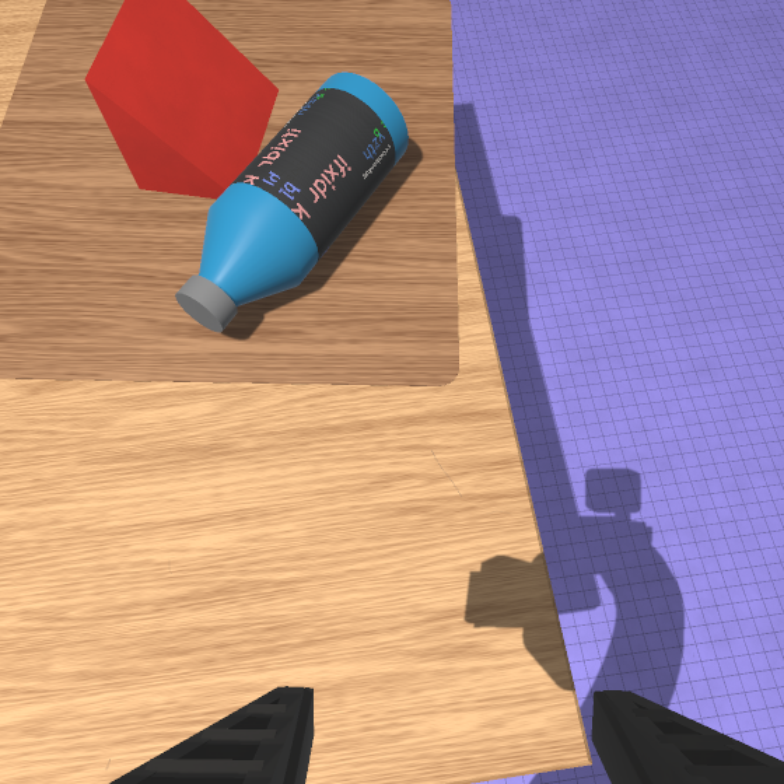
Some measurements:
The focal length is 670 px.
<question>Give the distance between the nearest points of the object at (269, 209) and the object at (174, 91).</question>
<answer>2.5cm</answer>
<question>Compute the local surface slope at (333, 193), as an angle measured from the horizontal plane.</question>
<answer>57 degrees</answer>
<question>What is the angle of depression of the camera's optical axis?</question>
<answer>65 degrees</answer>
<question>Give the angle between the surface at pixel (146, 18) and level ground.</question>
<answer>51 degrees</answer>
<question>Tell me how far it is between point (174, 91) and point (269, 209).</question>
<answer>11.8cm</answer>
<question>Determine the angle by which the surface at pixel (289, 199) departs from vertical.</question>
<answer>64 degrees</answer>
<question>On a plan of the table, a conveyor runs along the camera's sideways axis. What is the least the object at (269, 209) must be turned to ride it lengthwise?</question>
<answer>58 degrees</answer>
